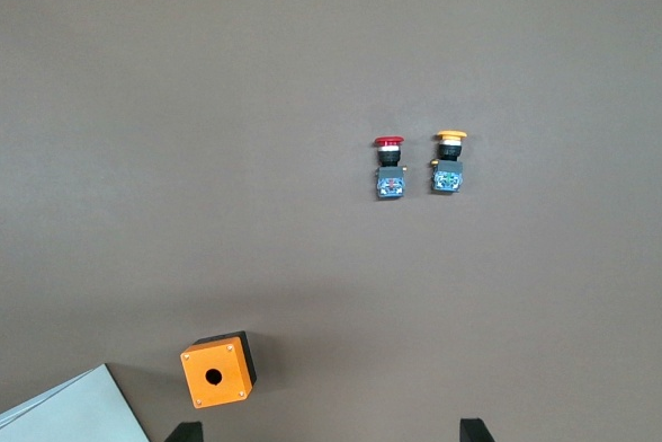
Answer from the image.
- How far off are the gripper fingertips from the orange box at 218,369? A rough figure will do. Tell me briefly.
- Measured at the fingertips, my distance to the orange box at 218,369 is 445 millimeters.
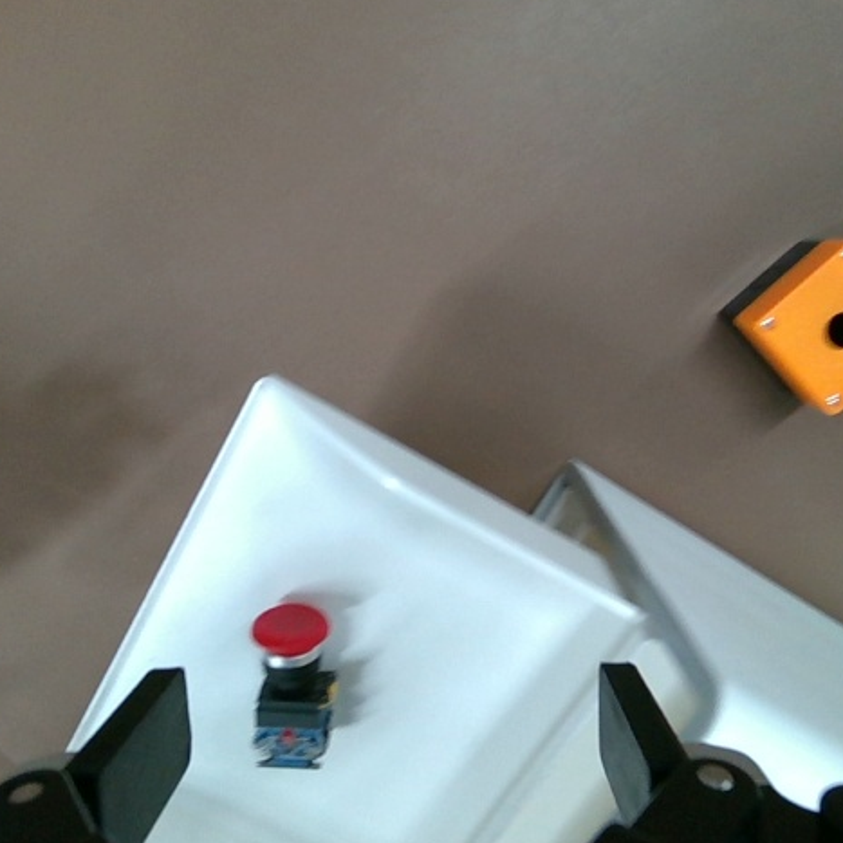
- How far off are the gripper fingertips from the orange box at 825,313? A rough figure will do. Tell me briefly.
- Measured at the fingertips, my distance to the orange box at 825,313 is 361 millimeters.
